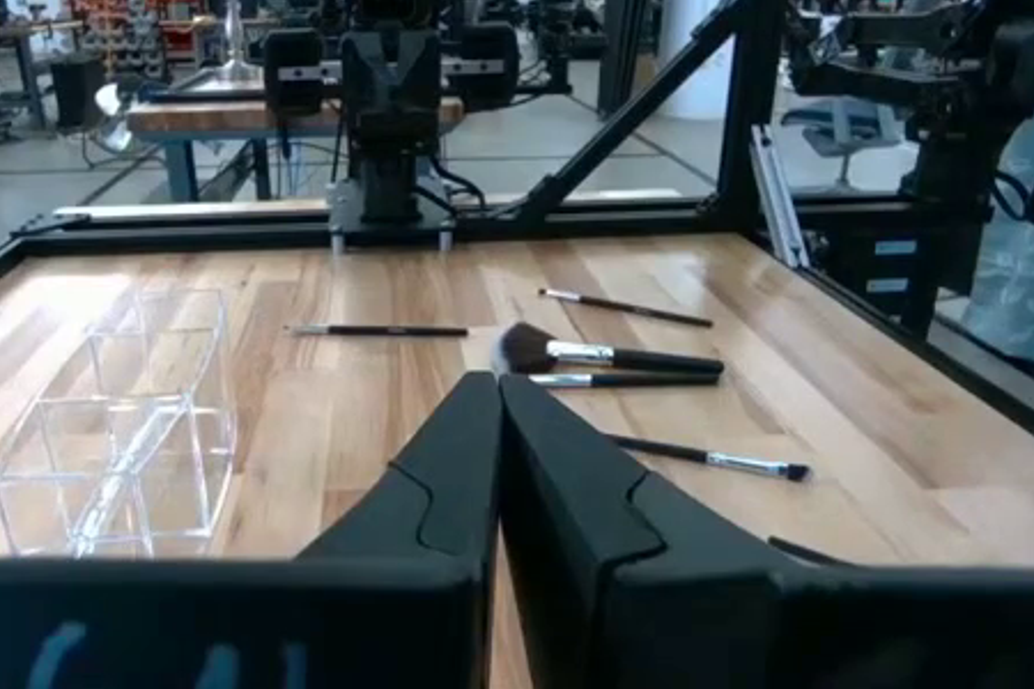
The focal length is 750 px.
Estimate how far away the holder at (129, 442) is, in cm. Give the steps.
True size ≈ 13.1 cm
Edge pixels: (24, 421), (235, 421)
Apparent size = 235 - 24 = 211 px
Distance from the camera = focal length × true size / apparent size = 750 × 13.1 / 211 = 46.6 cm
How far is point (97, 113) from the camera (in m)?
4.79
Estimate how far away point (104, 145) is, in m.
4.79
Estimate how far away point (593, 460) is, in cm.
7.7
